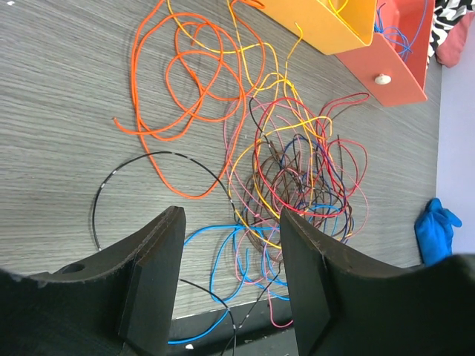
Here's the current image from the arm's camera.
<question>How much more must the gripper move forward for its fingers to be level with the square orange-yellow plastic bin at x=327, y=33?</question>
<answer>25.8 centimetres</answer>
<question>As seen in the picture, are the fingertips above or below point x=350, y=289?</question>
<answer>above</answer>
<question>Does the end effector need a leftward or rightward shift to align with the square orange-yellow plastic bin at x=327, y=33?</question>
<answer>right</answer>
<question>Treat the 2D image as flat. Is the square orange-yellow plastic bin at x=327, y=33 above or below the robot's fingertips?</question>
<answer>above</answer>
